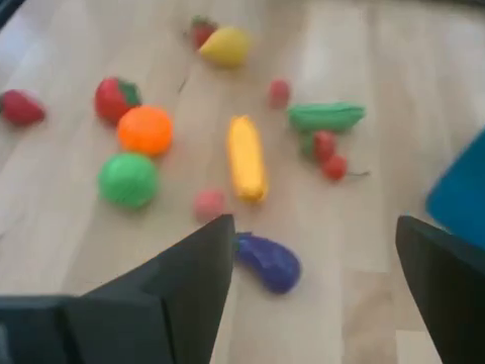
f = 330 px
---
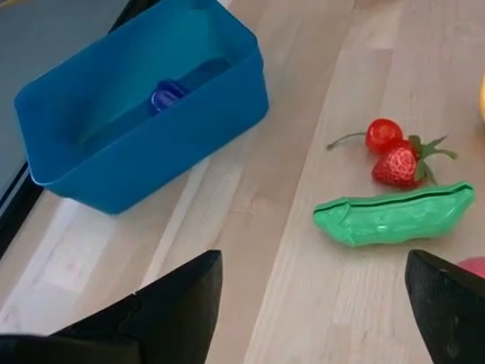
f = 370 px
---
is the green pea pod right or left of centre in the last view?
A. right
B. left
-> A.
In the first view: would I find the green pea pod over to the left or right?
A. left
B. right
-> B.
